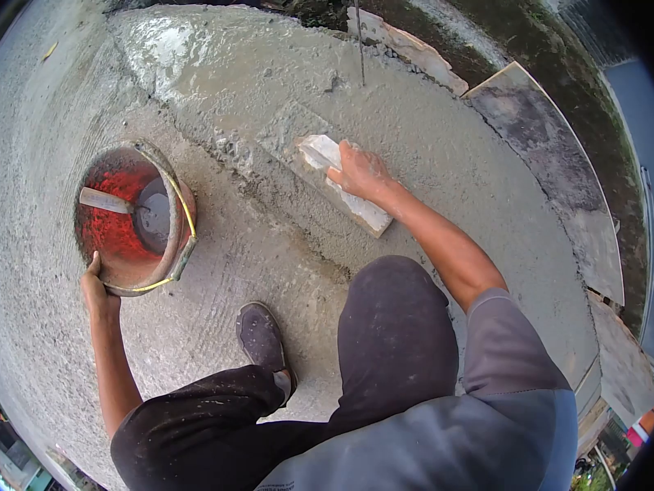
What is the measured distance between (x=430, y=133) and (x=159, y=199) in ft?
2.126

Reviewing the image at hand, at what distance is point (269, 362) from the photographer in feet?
1.621

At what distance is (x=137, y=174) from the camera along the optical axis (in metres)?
0.428

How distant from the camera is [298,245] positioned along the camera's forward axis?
545 millimetres

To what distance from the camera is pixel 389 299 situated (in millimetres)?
272

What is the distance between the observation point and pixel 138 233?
492 mm

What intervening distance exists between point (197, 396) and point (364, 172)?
437mm

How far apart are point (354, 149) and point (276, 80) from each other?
0.271 metres

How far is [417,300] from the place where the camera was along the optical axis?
271 mm

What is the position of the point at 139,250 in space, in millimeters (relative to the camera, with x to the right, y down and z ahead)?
(-432, 6, 462)

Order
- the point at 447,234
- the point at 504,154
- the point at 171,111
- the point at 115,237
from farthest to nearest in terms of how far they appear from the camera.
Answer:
the point at 504,154, the point at 171,111, the point at 115,237, the point at 447,234

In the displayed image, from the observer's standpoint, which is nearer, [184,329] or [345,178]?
[345,178]

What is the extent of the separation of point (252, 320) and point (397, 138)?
1.738 feet

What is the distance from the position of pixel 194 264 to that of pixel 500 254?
2.645 feet

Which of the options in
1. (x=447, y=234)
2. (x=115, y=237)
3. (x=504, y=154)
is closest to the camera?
(x=447, y=234)

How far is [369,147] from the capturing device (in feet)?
1.745

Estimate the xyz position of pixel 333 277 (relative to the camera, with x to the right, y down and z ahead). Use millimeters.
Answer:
(15, 72, 562)

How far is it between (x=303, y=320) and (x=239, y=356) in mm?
201

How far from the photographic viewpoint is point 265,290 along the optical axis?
1.804 feet

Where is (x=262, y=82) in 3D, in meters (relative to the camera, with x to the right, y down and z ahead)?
(-0.142, -0.384, 0.483)

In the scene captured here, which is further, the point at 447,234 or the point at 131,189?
the point at 131,189

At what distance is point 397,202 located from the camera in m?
0.402

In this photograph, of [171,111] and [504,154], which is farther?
[504,154]
